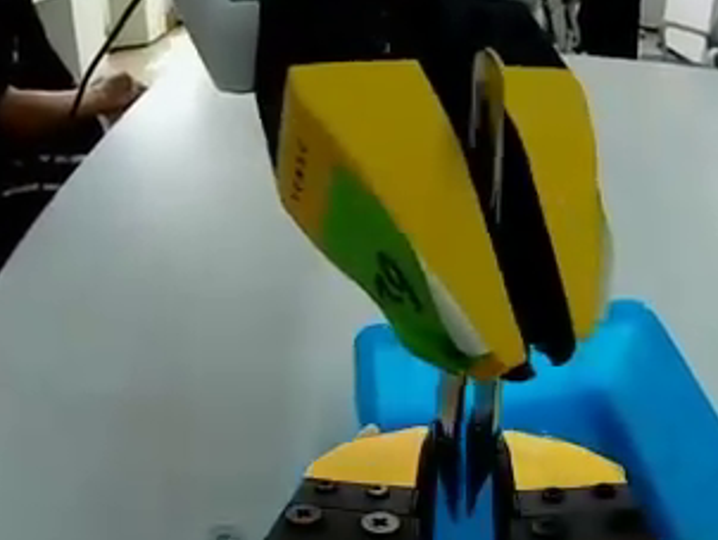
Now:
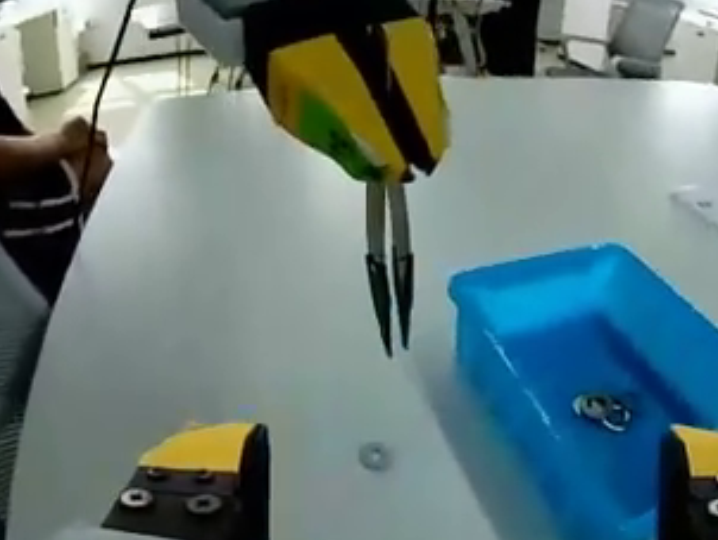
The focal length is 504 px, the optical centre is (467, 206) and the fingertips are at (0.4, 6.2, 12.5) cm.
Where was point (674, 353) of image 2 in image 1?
[690, 488]
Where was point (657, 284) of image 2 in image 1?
[682, 373]
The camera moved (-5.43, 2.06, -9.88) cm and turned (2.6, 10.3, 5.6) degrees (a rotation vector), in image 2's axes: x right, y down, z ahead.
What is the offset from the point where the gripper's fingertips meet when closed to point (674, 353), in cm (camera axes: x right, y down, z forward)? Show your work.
Same point in image 1: (690, 488)
Lens distortion: too large to triangulate
Depth by eye ≈ 26.7 cm
Right of the camera ≈ 12.0 cm
Down from the camera ≈ 8.5 cm
From the fingertips = (right, down, depth) − fingertips = (12.0, 8.5, 26.7) − (0.4, 6.2, 12.5) = (11.6, 2.3, 14.2) cm
Would the fingertips close on that exact spot? no
